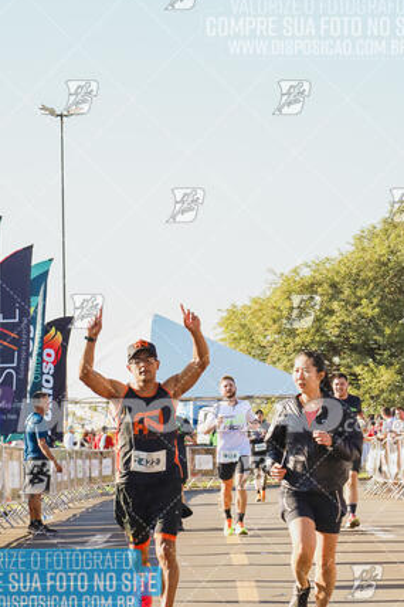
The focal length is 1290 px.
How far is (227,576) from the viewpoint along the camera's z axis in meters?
12.1

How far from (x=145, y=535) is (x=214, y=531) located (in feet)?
31.2

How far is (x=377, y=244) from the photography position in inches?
2702

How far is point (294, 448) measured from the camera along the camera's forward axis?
342 inches

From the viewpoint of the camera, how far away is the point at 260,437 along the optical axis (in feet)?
58.0

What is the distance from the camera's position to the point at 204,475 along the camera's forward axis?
38165 mm

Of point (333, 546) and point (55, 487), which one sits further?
point (55, 487)

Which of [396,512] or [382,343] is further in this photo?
[382,343]

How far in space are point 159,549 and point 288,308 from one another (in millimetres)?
62812

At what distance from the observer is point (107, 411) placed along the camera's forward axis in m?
41.7

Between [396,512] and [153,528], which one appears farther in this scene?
[396,512]

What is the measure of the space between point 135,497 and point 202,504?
753 inches

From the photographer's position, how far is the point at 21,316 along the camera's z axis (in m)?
24.2

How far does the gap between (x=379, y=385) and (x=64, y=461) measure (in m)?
37.7

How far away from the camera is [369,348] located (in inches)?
2667

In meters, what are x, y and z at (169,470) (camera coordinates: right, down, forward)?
(-0.22, 1.14, 8.75)

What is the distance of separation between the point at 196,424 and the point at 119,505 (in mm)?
32194

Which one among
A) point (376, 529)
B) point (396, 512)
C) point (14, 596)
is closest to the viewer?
point (14, 596)

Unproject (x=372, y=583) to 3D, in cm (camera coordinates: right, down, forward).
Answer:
(152, 249, 1143)

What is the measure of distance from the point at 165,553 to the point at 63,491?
19607 millimetres

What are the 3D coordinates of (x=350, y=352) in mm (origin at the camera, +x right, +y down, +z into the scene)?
(7752, 2550, 67151)

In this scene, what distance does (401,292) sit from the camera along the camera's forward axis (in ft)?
222

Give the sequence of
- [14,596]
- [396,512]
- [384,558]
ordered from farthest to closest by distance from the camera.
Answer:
[396,512] → [384,558] → [14,596]
